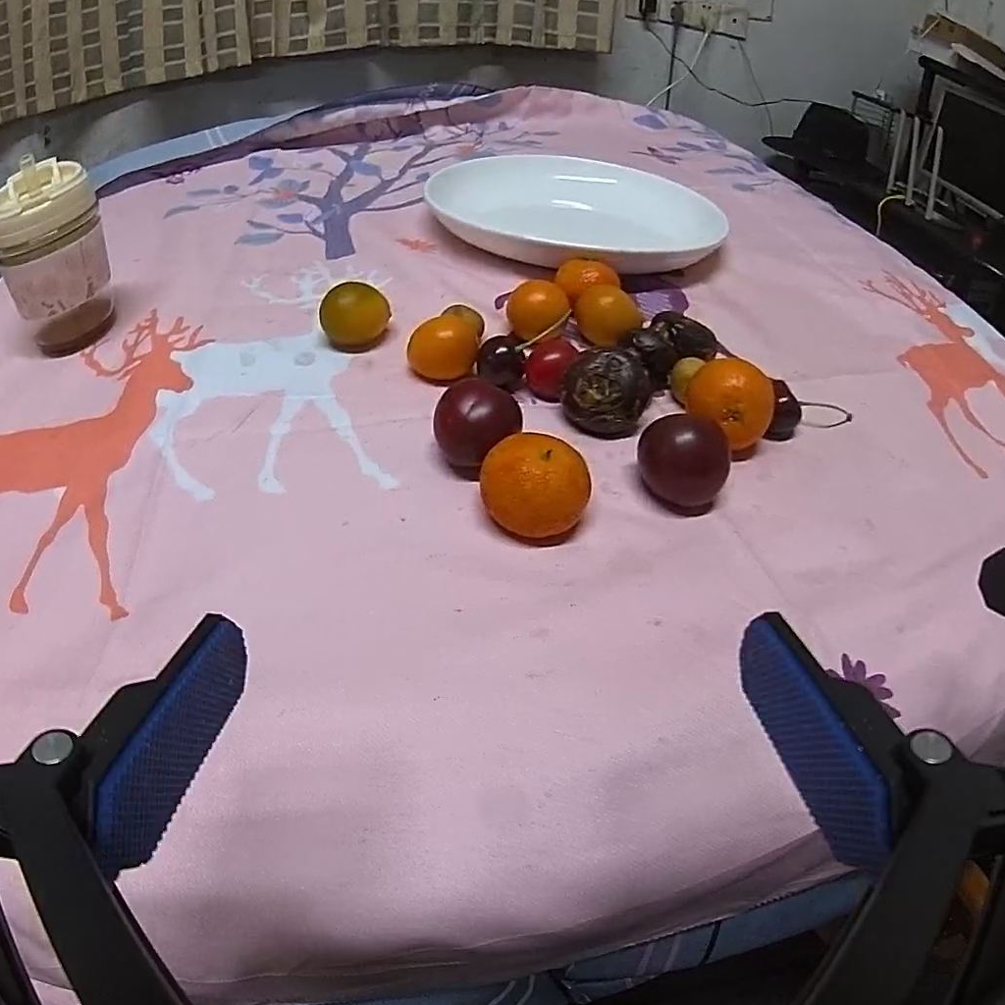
Query: What's the minimum gripper opening that fits around the greenish orange at x=354, y=315 (m)? Reply in plain English.
Result: About 0.043 m across.
Query: nearer the camera? the greenish orange at x=354, y=315 or the pink deer-print cloth at x=403, y=691
Reply in plain English.
Result: The pink deer-print cloth.
Query: Say the depth of the lidded jar at x=50, y=254. Measure in m. Reply in plain English.
Result: It's roughly 0.290 m from the lens.
